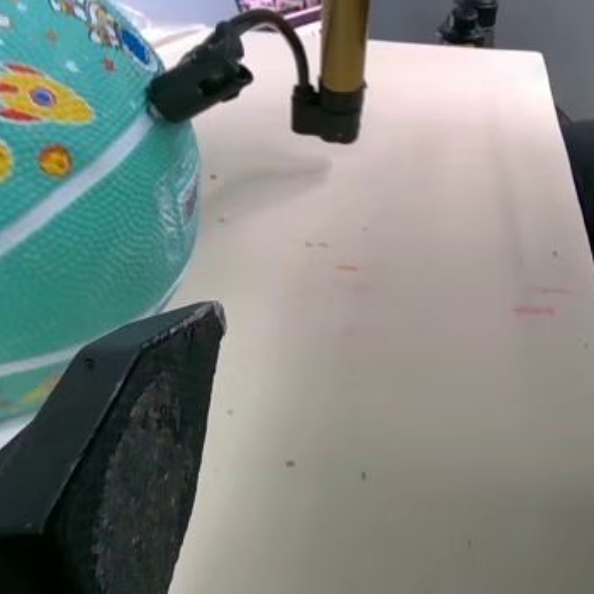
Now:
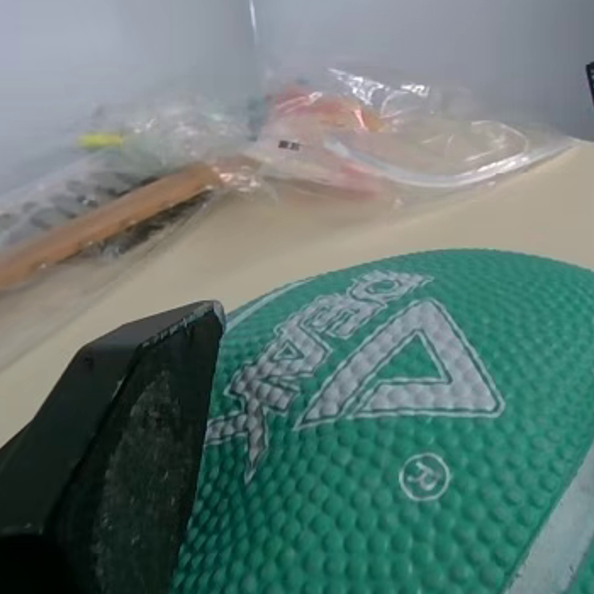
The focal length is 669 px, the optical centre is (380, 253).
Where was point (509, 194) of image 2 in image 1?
hidden
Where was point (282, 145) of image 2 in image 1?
out of view
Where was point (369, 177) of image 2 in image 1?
out of view
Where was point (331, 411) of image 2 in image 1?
out of view
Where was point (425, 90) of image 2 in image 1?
out of view
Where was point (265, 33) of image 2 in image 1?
out of view
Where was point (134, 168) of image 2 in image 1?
out of view
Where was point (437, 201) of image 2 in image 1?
hidden
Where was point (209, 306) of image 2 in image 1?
on the gripper
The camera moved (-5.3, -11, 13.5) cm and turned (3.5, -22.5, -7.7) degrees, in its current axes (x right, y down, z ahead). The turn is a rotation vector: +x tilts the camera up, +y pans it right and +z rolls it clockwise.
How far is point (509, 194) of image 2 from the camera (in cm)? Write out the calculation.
In image 1: hidden, so can't triangulate
Depth ≈ 54.3 cm
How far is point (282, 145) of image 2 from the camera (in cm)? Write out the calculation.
In image 1: out of view, so can't triangulate
Depth ≈ 55.6 cm
